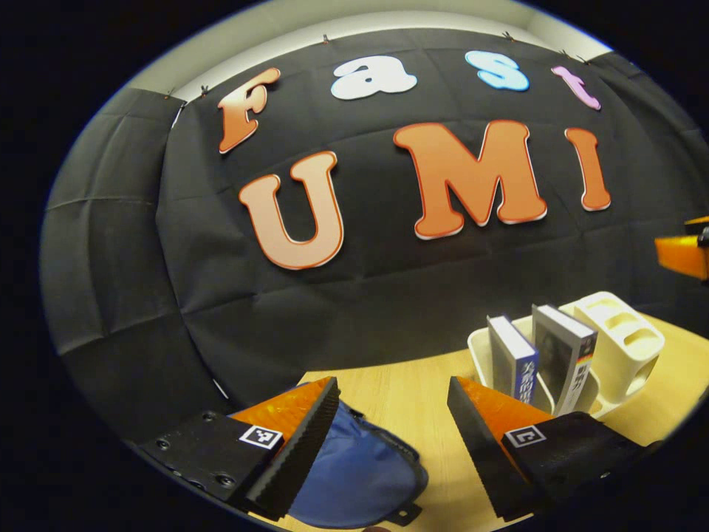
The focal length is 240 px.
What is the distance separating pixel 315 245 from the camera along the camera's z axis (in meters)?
0.53

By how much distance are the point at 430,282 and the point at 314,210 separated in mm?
324

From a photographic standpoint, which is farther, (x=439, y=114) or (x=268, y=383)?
(x=268, y=383)

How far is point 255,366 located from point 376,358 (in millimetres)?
388

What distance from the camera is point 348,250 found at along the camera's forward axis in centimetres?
52.7

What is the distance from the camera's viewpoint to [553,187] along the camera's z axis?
14.65 inches

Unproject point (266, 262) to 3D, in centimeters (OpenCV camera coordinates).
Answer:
(-23.0, -1.0, 58.5)

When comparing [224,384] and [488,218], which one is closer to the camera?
[488,218]

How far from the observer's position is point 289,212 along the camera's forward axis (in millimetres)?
531

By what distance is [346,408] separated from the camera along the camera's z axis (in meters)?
0.34

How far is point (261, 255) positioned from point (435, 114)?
563 mm

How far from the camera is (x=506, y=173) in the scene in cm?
38.9

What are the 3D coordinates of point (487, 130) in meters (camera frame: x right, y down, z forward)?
(0.270, -0.336, 0.368)

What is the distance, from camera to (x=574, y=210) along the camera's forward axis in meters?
0.37

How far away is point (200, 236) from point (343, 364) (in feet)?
1.82

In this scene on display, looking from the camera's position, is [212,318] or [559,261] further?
[212,318]

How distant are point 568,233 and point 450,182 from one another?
13.51 inches

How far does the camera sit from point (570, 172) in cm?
33.8

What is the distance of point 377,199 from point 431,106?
0.28m

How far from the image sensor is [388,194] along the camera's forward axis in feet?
1.55

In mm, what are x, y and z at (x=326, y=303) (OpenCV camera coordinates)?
(-73, 106, 586)
